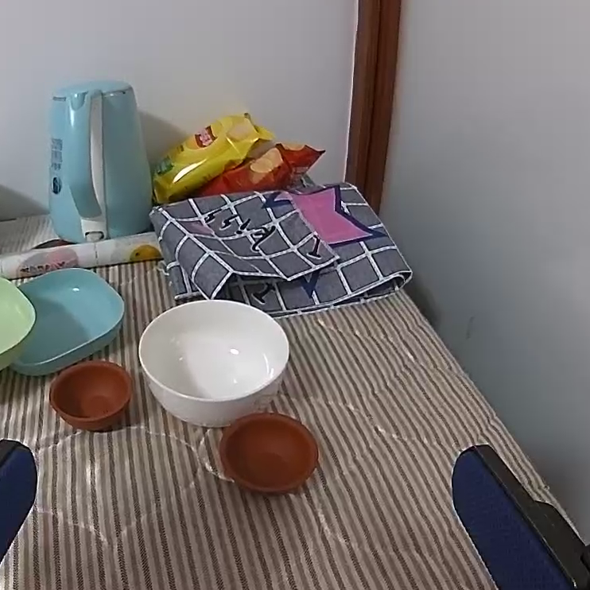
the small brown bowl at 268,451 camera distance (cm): 36.9
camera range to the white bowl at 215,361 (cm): 43.8
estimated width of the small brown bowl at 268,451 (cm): 7.3
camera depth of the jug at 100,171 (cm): 56.9
